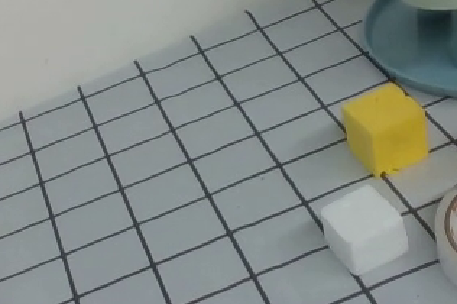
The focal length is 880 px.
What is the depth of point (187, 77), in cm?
64.4
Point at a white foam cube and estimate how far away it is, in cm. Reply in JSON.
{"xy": [365, 229], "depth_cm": 44.6}
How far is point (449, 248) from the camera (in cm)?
43.4
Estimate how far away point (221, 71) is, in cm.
63.9
